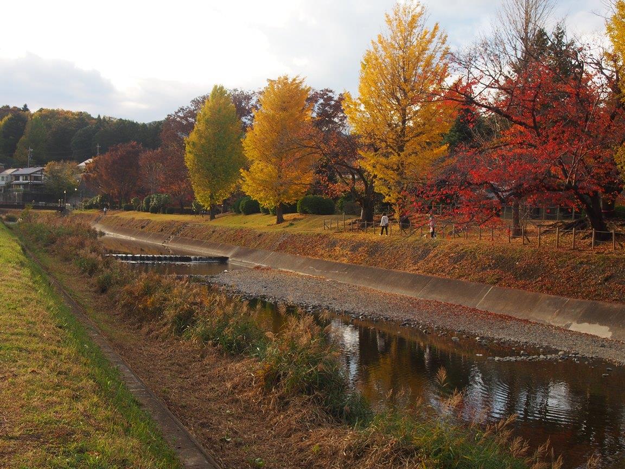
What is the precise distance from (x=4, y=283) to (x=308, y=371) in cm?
822

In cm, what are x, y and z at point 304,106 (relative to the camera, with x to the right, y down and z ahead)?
(-64, -1035, 4406)

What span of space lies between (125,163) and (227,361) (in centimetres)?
7240

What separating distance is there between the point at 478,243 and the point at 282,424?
18.2 m

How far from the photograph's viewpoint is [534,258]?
20859 millimetres

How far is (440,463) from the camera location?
654 cm

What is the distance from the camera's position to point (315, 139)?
3466 centimetres

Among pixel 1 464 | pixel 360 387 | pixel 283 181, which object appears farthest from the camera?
pixel 283 181

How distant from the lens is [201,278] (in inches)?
1168

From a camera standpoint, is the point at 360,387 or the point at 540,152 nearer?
the point at 360,387

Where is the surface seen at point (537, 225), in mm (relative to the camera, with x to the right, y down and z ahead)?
(11049, -465, 26656)

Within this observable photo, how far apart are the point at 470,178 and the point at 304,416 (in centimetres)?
1468

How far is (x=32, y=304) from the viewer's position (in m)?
11.1

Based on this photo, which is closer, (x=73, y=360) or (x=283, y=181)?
(x=73, y=360)

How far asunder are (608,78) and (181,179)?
56.1 metres

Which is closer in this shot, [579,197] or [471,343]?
[471,343]

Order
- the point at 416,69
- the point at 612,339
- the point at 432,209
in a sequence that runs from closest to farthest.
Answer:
the point at 612,339 → the point at 432,209 → the point at 416,69

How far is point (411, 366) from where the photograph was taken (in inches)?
542

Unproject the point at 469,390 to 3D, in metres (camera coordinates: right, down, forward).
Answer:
(3.45, 3.42, 11.96)

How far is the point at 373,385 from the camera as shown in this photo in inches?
471

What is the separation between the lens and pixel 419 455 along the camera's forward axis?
6.67m

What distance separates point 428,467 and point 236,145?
51068 mm

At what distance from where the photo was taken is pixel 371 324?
18.8m
